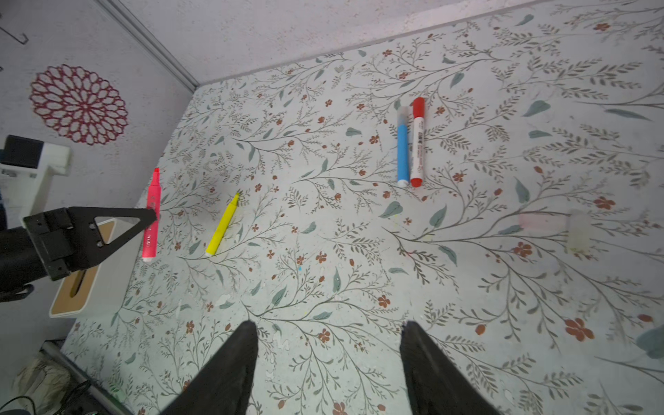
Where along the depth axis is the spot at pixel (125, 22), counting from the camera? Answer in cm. about 59.7 cm
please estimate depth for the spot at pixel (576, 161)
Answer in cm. about 26.9 cm
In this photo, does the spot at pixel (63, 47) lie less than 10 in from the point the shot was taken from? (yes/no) no
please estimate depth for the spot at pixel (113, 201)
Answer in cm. about 62.1 cm
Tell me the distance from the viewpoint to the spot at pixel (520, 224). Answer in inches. about 10.6 in
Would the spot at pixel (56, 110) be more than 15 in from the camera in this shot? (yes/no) yes
